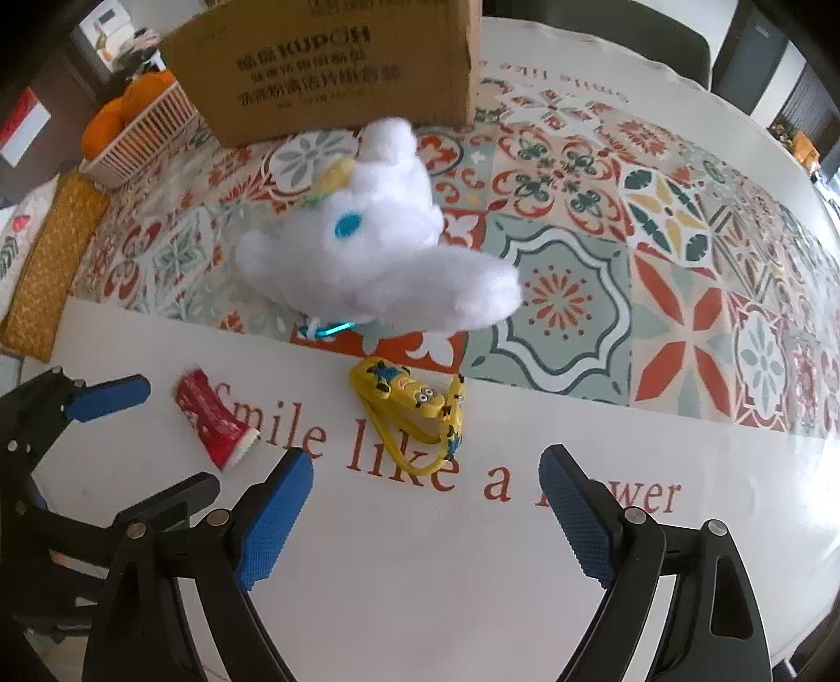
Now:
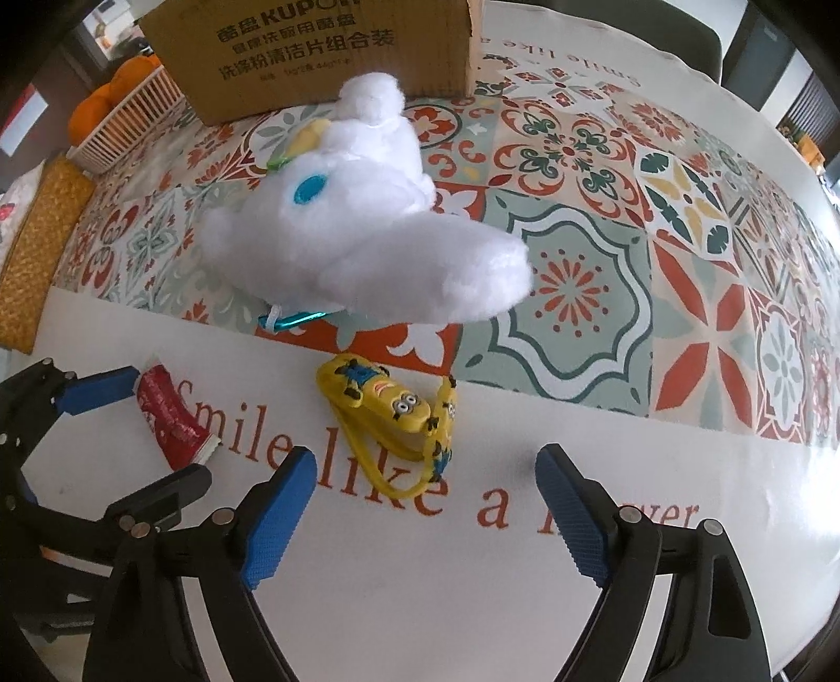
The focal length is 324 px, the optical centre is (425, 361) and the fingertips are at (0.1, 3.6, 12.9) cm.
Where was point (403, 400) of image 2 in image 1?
[423, 392]
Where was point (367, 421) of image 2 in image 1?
[392, 411]
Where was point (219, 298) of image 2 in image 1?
[253, 310]
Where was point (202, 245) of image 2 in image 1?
[235, 263]
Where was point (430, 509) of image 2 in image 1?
[444, 485]
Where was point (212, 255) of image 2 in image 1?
[247, 273]
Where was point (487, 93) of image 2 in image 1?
[486, 120]
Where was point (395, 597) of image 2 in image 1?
[414, 566]
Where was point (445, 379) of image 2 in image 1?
[455, 376]
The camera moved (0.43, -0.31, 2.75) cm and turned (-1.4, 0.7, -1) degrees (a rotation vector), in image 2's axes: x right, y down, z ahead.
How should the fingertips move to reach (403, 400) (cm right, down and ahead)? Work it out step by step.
In image 1: (423, 392)
Lens distortion: small
With the camera's turn undone = (423, 392) rotated by (1.4, -0.7, 1) degrees = (419, 384)
Shift in x = 419 − 403 = 16 px
Pixels from centre = 419 − 425 = -6 px
Depth = (focal length × move right − pixels from centre × move ahead) / shift = (324 × 0.43 − (-6) × 2.75) / 16 = (139.32 − (-16.5)) / 16 = 155.82 / 16 = 9.7 cm
Right of the camera = (x − centre x) × depth / focal length = (403 − 425) × 9.7 / 324 = -0.7 cm
Down from the camera = (y − centre y) × depth / focal length = (400 − 361) × 9.7 / 324 = 1.2 cm
From the fingertips = (right, down, depth) − fingertips = (-0.7, 1.2, 9.7) − (0.1, 3.6, 12.9) = (-0.8, -2.4, -3.2) cm
Between the fingers? no
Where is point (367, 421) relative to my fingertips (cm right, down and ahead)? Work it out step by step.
In image 1: (392, 411)
Lens distortion: small
With the camera's turn undone = (392, 411) rotated by (1.4, -0.7, 1) degrees = (387, 402)
Shift in x = 387 − 367 = 20 px
Pixels from centre = 387 − 425 = -38 px
Depth = (focal length × move right − pixels from centre × move ahead) / shift = (324 × 0.43 − (-38) × 2.75) / 20 = (139.32 − (-104.5)) / 20 = 243.82 / 20 = 12.2 cm
Right of the camera = (x − centre x) × depth / focal length = (367 − 425) × 12.2 / 324 = -2.2 cm
Down from the camera = (y − centre y) × depth / focal length = (421 − 361) × 12.2 / 324 = 2.3 cm
From the fingertips = (right, down, depth) − fingertips = (-2.2, 2.3, 12.2) − (0.1, 3.6, 12.9) = (-2.3, -1.3, -0.7) cm
Between the fingers? maybe
